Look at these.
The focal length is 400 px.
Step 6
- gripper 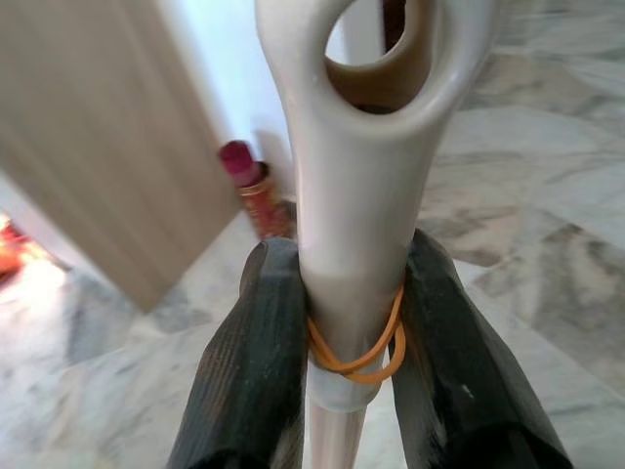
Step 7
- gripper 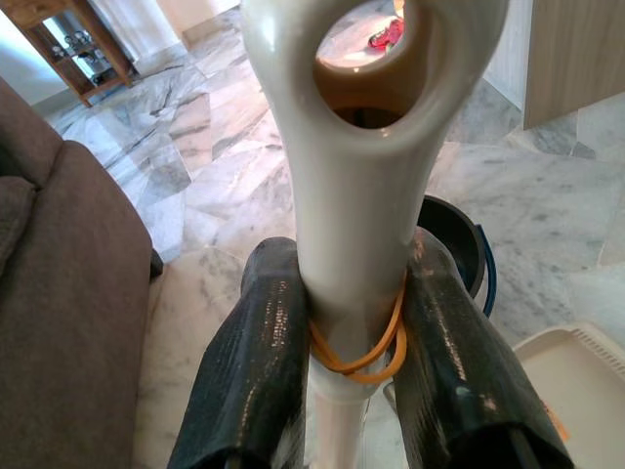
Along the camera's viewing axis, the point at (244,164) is 56 in out.
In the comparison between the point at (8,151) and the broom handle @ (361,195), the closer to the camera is the broom handle @ (361,195).
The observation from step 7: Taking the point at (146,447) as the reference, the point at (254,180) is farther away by 19 in.
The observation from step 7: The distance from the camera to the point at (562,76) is 39 in.
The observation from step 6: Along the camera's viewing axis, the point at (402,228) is 3 in out.
